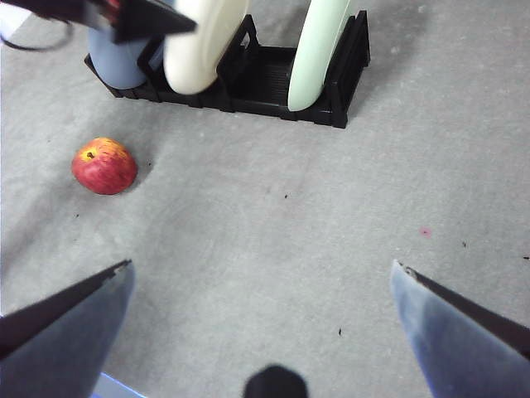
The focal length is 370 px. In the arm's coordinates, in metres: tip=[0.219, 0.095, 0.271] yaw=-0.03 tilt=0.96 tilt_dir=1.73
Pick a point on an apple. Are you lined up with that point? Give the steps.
Apple: at (104, 166)
Going straight down, the gripper lands at: (339, 372)
Gap right in the picture ~ -0.268 m
Gap up in the picture ~ 0.235 m
Picture right, in the arm's axes = (cos(yaw), sin(yaw)) = (cos(-0.03), sin(-0.03)) = (1.000, -0.030)
Picture up, in the arm's axes = (-sin(yaw), cos(yaw)) = (0.030, 1.000)
Move = gap right * picture right + gap up * picture up = -0.268 * (1.000, -0.030) + 0.235 * (0.030, 1.000) = (-0.261, 0.243) m
Goal = tip + move = (0.219, 0.095) + (-0.261, 0.243) = (-0.042, 0.338) m
Distance to move = sqrt((-0.261)**2 + 0.243**2) = 0.357 m
Lined up (within 0.02 m)? 0.357 >= 0.02, so no
